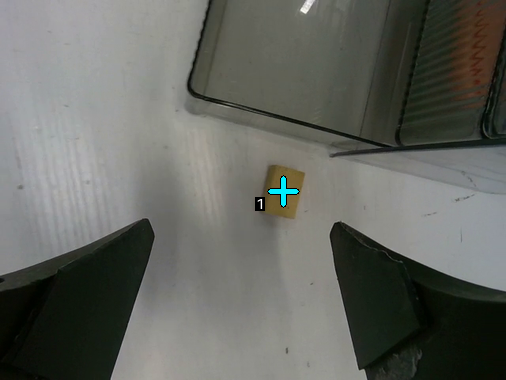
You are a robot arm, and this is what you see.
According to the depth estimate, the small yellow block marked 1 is 20 centimetres from the camera.
